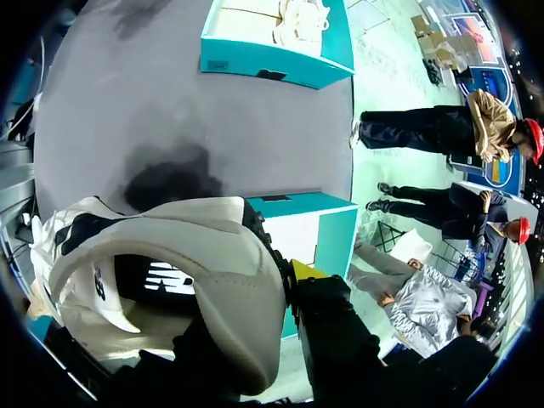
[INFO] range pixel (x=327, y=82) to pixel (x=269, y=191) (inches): 11.7
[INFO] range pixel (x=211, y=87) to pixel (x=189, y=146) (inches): 5.4
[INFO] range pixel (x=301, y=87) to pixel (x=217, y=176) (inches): 11.7
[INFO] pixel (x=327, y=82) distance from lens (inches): 13.8
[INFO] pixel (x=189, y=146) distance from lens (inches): 13.2
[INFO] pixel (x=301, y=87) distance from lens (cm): 39.0
